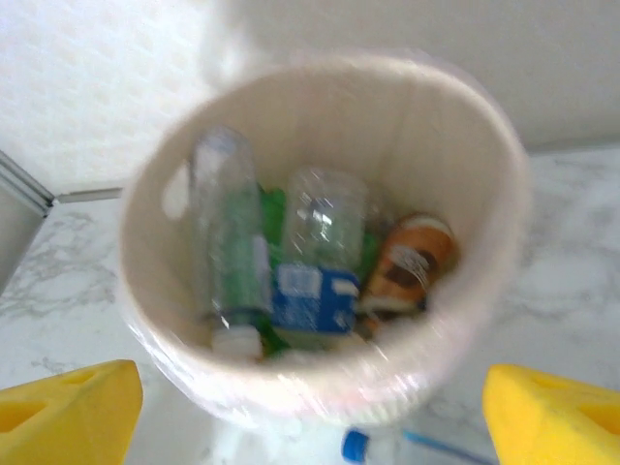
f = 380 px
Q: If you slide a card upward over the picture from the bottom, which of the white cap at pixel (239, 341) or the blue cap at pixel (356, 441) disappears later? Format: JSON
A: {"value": "the white cap"}
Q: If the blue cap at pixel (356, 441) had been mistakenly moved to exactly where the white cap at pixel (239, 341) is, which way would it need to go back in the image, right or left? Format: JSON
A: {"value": "right"}
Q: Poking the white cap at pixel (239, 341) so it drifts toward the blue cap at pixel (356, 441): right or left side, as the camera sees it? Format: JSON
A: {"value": "left"}
